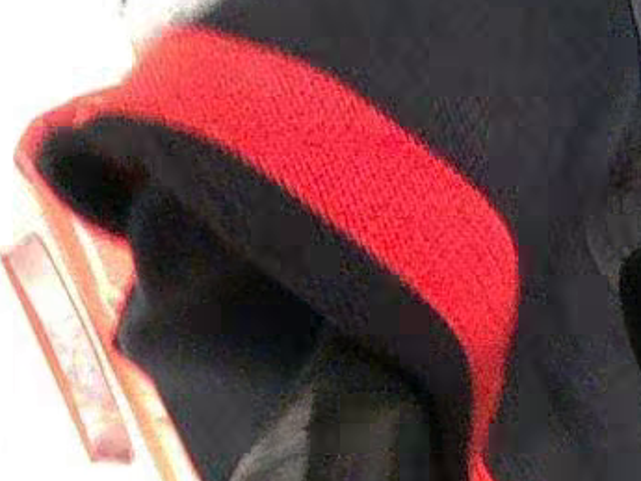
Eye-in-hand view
Estimate the camera's range to pixel 415,78.
a. 12.9 cm
b. 8.5 cm
Answer:
b. 8.5 cm
Is the separation between pixel 558,77 and the camera under 20 cm?
a. No
b. Yes
Answer:
b. Yes
I need to know which of pixel 444,129 and pixel 8,418 is farther from the camera.
a. pixel 8,418
b. pixel 444,129
Answer:
a. pixel 8,418
distance camera pixel 331,121
a. 3.9 cm
b. 14.5 cm
c. 7.5 cm
d. 27.9 cm
Answer:
c. 7.5 cm
From the camera, how far is pixel 290,444?
a. 28.5 cm
b. 17.3 cm
c. 10.5 cm
d. 6.3 cm
Answer:
d. 6.3 cm
how far is pixel 444,129 from pixel 8,418 in real life
a. 125.0 cm
b. 74.0 cm
c. 211.2 cm
d. 43.8 cm
Answer:
b. 74.0 cm
